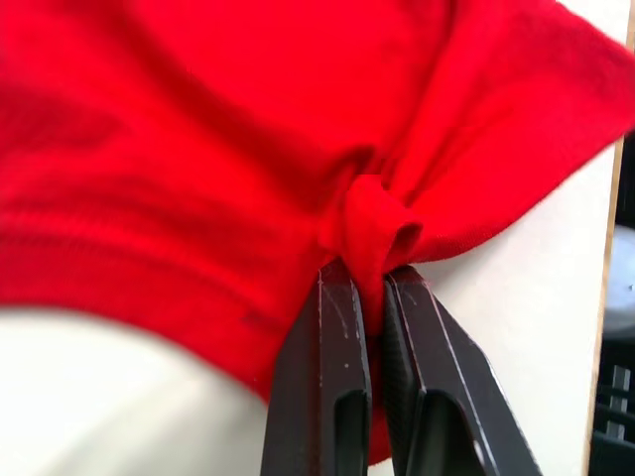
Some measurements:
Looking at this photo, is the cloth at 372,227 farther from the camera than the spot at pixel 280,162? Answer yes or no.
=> No.
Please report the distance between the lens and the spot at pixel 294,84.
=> 0.110 metres.
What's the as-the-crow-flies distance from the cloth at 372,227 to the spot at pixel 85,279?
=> 0.069 metres.
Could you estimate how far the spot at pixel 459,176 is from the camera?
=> 0.099 metres.
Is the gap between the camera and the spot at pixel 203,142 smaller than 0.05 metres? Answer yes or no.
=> No.
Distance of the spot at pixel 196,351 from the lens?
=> 0.095 metres.
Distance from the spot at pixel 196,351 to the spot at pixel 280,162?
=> 0.052 metres.
